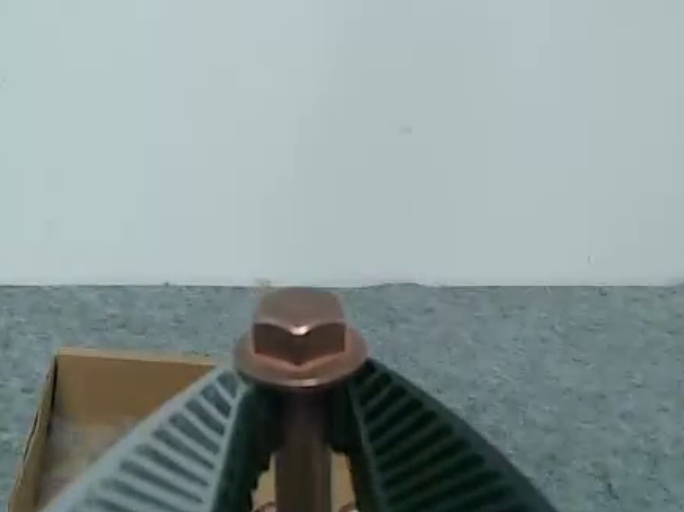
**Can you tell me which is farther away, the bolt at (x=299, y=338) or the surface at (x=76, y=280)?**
the surface at (x=76, y=280)

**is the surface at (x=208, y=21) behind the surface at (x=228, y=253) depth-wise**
nope

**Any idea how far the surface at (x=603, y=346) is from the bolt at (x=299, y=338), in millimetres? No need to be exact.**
around 417 mm

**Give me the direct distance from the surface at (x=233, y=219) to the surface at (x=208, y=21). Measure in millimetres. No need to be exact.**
around 140 mm

